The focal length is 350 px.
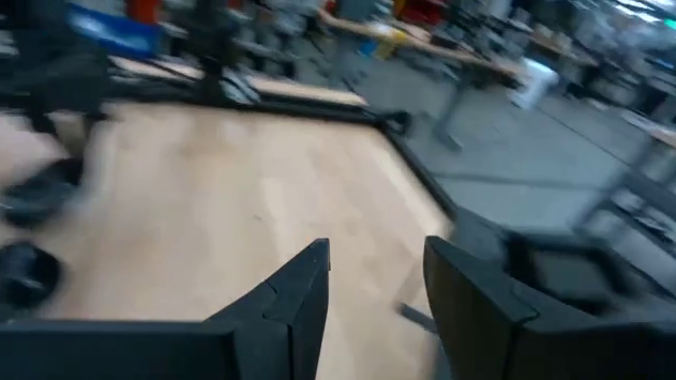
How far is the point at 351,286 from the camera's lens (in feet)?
1.348

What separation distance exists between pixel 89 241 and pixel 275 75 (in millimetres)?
2152

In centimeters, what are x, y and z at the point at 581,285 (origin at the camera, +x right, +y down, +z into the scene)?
(16.2, 6.4, 22.8)

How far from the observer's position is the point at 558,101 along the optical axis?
5280mm

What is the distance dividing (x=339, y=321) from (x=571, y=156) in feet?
14.298

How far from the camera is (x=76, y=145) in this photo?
345 mm

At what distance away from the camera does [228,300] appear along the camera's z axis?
1.151ft

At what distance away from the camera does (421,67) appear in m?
5.016

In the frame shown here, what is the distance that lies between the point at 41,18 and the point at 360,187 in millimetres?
433

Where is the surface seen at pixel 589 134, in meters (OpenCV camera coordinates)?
(3.394, -0.752, 4.626)

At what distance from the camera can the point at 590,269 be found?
9.60 inches

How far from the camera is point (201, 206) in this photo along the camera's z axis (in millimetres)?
443

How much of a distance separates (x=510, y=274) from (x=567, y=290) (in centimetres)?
3.8

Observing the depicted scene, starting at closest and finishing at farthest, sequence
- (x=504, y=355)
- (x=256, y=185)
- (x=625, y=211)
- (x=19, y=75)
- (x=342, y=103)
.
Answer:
(x=504, y=355) < (x=19, y=75) < (x=256, y=185) < (x=342, y=103) < (x=625, y=211)

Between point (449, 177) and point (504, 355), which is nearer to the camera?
point (504, 355)

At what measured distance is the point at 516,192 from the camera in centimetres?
280.1

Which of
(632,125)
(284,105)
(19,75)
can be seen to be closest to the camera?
(19,75)

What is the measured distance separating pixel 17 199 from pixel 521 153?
3850 millimetres

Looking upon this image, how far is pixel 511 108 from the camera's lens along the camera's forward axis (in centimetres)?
467.8

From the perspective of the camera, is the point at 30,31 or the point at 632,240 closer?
the point at 30,31

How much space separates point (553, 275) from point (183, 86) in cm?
64.5

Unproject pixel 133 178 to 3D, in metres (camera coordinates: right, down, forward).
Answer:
(-0.263, -0.015, 0.446)

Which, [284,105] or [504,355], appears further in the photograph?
[284,105]
